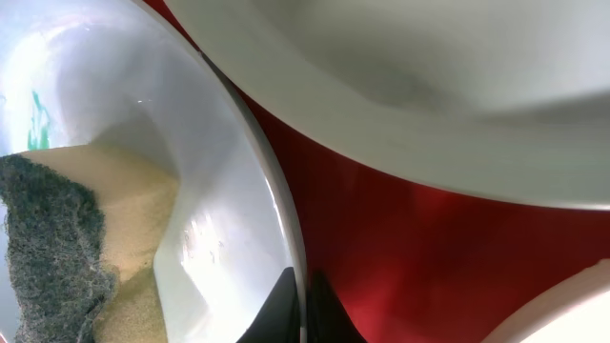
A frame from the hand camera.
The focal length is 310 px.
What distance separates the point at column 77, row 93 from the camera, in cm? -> 12.7
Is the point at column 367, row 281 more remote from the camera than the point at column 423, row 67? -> yes
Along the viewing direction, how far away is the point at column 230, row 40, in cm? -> 8.1
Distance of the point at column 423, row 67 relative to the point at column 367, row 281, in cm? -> 6.3
